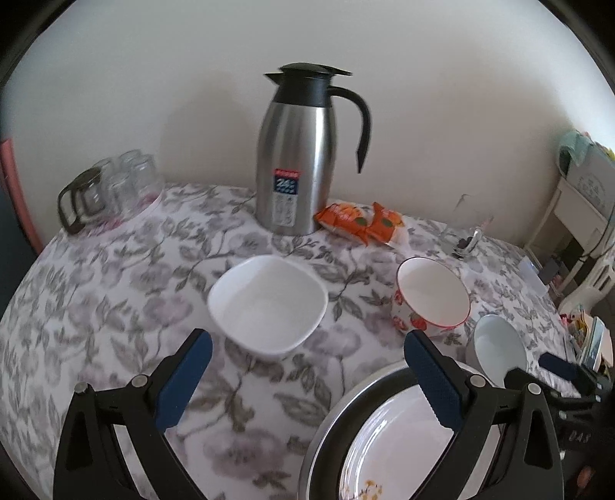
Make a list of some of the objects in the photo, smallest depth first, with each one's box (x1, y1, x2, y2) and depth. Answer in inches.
1. round metal tray: [298, 361, 417, 500]; 4.9 in
2. white bowl: [208, 255, 328, 357]; 11.2 in
3. stainless steel thermos jug: [256, 63, 371, 235]; 11.7 in
4. white bowl with red rim: [391, 257, 470, 337]; 12.6 in
5. clear glass cup: [105, 172, 138, 218]; 13.2 in
6. clear glass cup: [439, 194, 494, 258]; 13.8 in
7. clear glass cup: [118, 149, 142, 170]; 14.8 in
8. orange snack packet: [366, 202, 407, 247]; 14.9 in
9. orange snack packet: [314, 203, 369, 245]; 14.9 in
10. clear glass cup: [128, 155, 164, 203]; 15.6 in

